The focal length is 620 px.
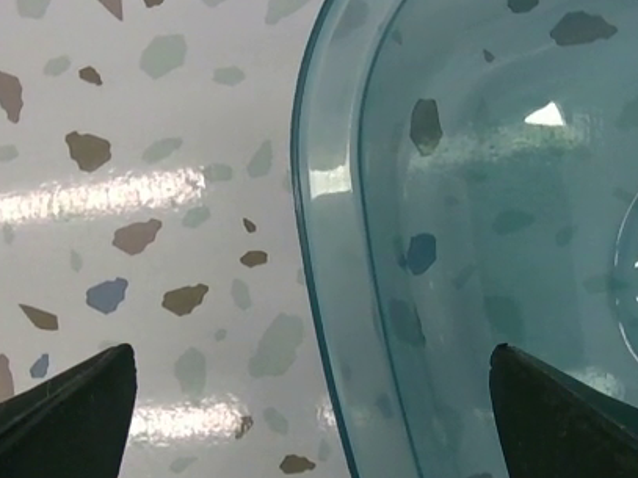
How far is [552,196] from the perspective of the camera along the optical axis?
0.709 ft

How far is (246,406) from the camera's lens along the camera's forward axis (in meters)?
0.232

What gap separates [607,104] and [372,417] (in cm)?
14.1

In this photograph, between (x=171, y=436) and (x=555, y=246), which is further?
(x=171, y=436)

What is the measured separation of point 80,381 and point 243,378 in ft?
0.399

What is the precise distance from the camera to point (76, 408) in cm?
11.0

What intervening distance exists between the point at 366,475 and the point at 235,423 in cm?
10.0

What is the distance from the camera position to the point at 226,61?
23.4 centimetres

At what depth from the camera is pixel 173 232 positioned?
0.776 ft

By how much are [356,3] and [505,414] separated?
0.101 metres

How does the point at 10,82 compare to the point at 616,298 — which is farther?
the point at 10,82

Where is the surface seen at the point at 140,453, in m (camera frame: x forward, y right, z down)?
(0.238, -0.071, 0.085)

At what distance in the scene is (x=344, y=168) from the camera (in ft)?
0.492

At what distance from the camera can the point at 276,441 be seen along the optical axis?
0.754 ft

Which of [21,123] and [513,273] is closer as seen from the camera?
[513,273]

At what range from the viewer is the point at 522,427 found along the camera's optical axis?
0.404 feet

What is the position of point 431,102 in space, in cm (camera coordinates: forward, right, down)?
(22.3, 4.0, -4.8)

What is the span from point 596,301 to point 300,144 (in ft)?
0.420

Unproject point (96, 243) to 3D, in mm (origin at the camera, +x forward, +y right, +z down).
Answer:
(241, -87, 2)

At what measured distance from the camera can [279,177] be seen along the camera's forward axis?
231 millimetres

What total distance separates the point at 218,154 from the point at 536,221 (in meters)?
0.118
